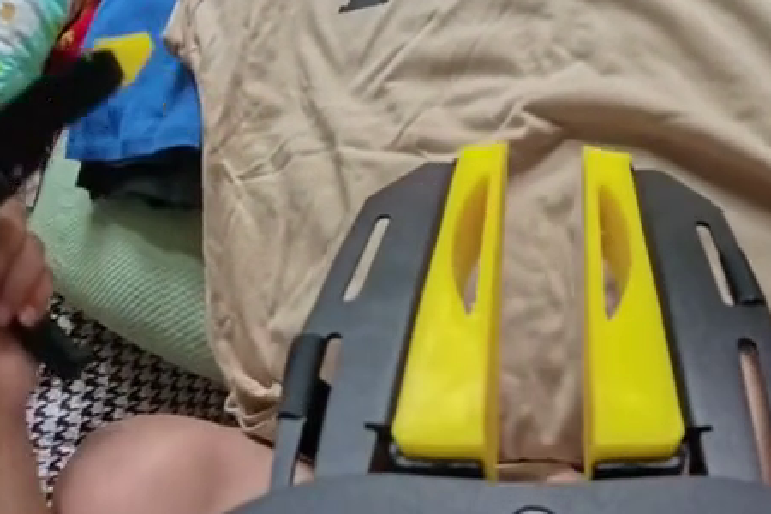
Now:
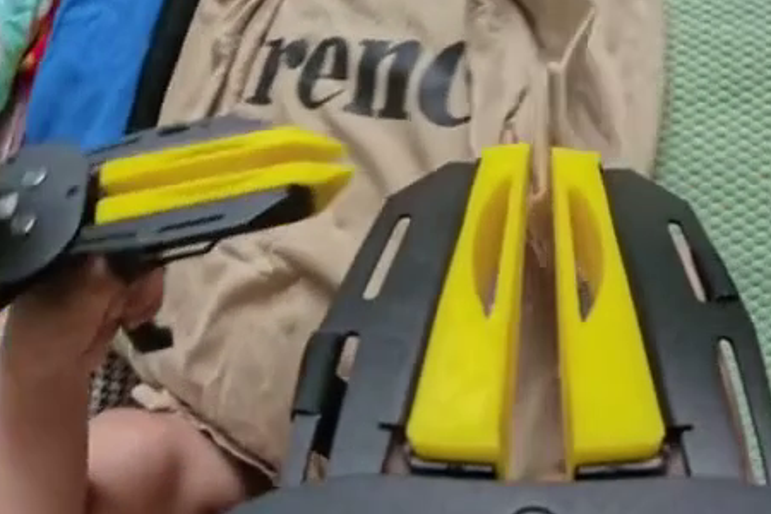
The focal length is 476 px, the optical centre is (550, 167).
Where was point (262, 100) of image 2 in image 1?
out of view
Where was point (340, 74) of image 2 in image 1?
out of view
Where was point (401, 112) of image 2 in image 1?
out of view
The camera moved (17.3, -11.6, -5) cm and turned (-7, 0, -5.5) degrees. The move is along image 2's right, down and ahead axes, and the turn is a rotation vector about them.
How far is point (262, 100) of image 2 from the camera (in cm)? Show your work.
In image 1: out of view, so can't triangulate
Depth by eye ≈ 33.3 cm
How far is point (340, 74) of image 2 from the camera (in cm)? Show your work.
In image 1: out of view, so can't triangulate
Depth by eye ≈ 31.8 cm
